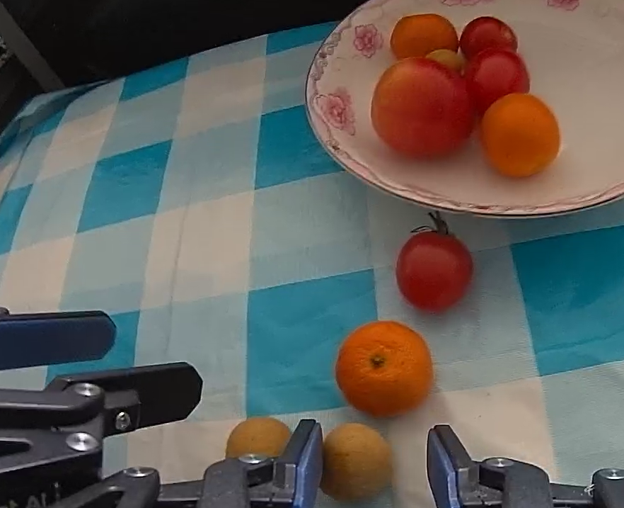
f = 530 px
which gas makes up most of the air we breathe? nitrogen
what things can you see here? there's a floral plate of fruit, a tomato, an orange citrus fruit, two small tan round things and black gripper parts on a checked tablecloth.
How far into the scene is the cherry tomato @ (x=433, y=270), counting from the camera in cm? Return JSON. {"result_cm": 17.8}
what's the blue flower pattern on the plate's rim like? the flowers are pink, not blue.
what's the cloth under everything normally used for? it's a tablecloth, normally used to cover and protect a table.
what is distance of point (x=347, y=132) to the camera
I need it in cm. Return JSON. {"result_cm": 22.4}
how far away is the mandarin @ (x=384, y=368) from the camera in this shot
I need it in cm. Return JSON. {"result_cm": 16.1}
I want to know how far point (x=508, y=266) is from the camera. I need it in cm. Return JSON. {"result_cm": 19.1}
